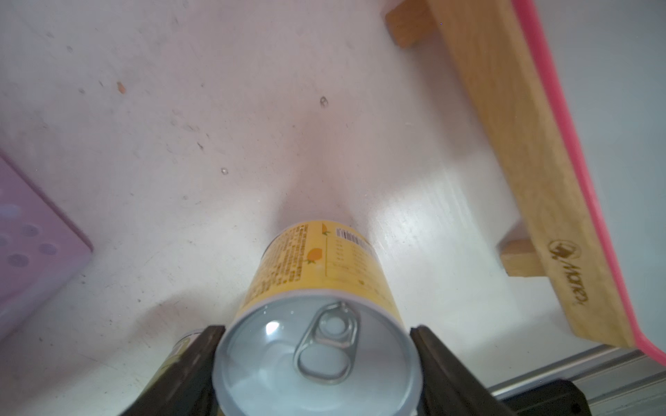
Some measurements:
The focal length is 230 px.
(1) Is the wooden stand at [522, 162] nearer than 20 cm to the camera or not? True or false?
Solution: True.
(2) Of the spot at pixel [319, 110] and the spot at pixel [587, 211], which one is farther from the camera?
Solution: spot at pixel [319, 110]
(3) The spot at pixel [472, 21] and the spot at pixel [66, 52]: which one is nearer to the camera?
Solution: spot at pixel [472, 21]
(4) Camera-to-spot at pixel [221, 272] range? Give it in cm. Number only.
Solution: 17.7
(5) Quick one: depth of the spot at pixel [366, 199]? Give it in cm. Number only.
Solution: 15.8
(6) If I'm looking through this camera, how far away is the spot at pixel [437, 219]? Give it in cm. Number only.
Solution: 15.9
